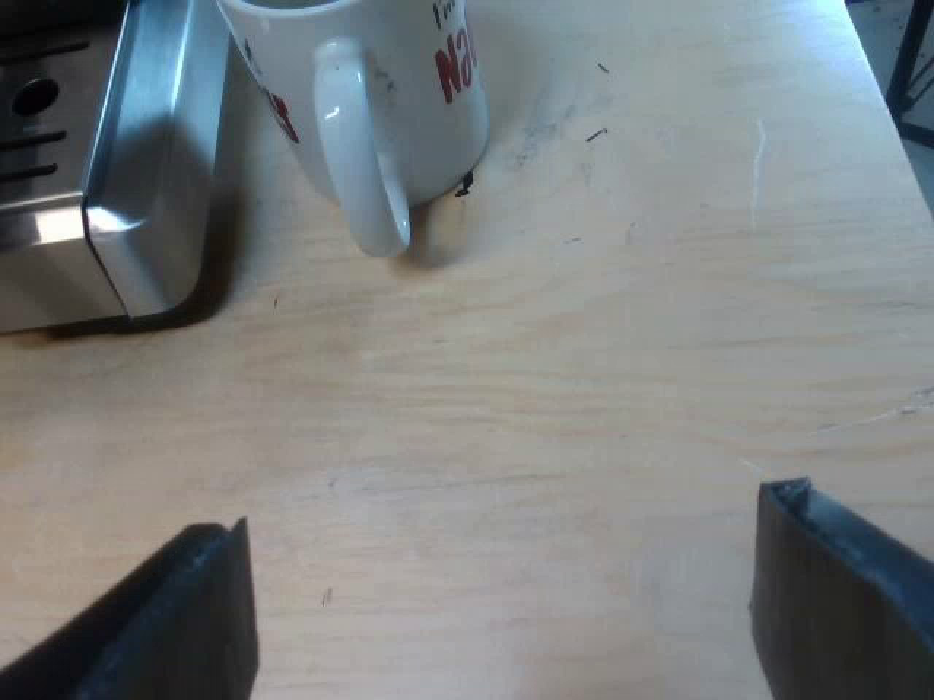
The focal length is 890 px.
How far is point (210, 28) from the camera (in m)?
0.368
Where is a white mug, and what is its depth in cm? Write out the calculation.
Location: (372, 102)
Edge pixels: (287, 138), (472, 38)
Span in pixels = √((472 − 287)² + (138 − 38)²) = 210 px
Actual span ≈ 7.7 cm
Distance from the camera = focal length × actual span ÷ span in pixels = 890 × 7.7 ÷ 210 = 32.6 cm
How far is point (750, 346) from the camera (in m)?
0.300
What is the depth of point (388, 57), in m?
0.291
